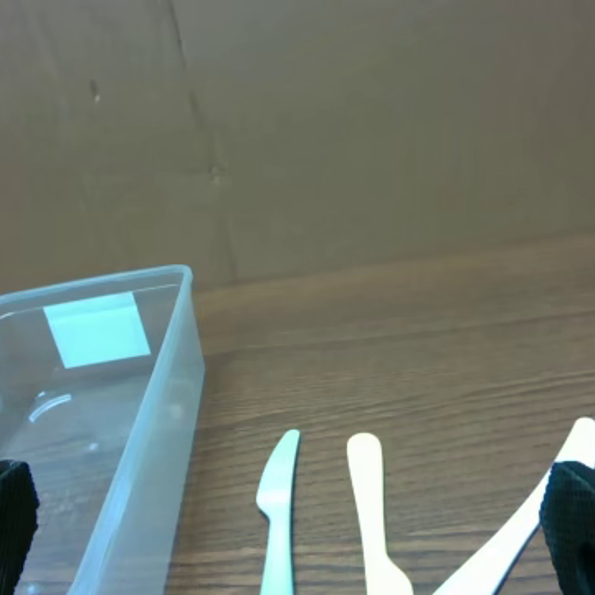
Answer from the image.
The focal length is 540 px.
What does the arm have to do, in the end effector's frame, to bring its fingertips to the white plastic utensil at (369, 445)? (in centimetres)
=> right 5.8; down 17.1; forward 21.7
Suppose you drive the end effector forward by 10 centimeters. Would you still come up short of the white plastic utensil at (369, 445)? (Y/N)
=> Y
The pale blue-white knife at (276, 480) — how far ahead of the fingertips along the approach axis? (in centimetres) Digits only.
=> 19.6
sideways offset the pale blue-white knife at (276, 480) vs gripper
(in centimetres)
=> left 0.4
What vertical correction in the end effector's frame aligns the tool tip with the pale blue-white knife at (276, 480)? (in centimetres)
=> down 18.3
